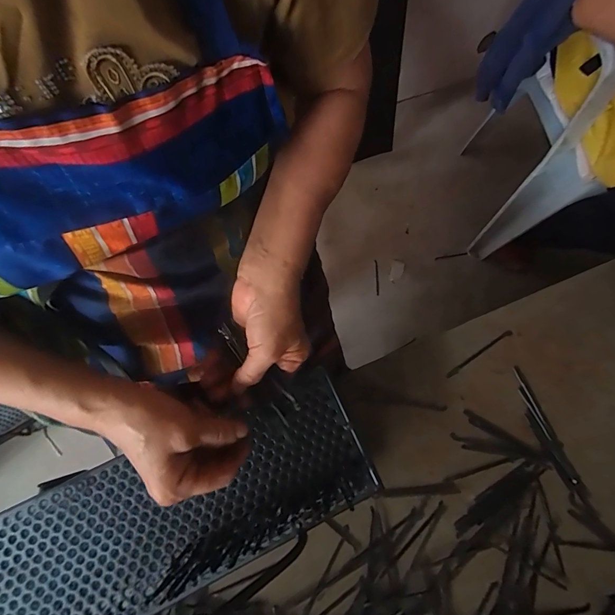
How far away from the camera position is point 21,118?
16.3cm

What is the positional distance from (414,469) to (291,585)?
0.19m

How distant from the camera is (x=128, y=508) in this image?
362 millimetres

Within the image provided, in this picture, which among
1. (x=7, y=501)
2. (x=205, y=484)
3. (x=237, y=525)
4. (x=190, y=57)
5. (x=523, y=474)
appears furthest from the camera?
(x=7, y=501)

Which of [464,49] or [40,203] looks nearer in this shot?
[40,203]

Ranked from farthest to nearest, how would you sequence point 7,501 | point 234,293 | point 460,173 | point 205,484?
point 460,173, point 7,501, point 234,293, point 205,484

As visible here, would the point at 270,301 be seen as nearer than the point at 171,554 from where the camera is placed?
Yes

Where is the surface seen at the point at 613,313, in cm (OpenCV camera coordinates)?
(42.7, 0.8, 48.6)

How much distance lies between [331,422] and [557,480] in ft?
1.02

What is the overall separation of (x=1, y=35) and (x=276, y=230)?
0.660 feet

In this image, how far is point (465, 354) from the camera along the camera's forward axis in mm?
478

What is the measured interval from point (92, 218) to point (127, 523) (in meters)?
0.30

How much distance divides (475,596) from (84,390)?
0.48 metres

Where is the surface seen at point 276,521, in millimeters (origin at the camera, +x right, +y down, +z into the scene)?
(-30, 210, 360)

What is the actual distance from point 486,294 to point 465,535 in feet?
2.28

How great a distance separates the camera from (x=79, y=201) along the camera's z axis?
0.694 feet

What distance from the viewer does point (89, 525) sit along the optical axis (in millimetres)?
359

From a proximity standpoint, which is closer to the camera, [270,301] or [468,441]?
[270,301]

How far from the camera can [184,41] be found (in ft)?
0.58

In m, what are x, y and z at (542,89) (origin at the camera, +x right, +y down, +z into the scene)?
(0.493, -0.457, 0.723)

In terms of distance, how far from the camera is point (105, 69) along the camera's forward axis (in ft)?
0.56

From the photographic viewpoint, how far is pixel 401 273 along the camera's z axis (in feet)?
3.40

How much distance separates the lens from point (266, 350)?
307mm
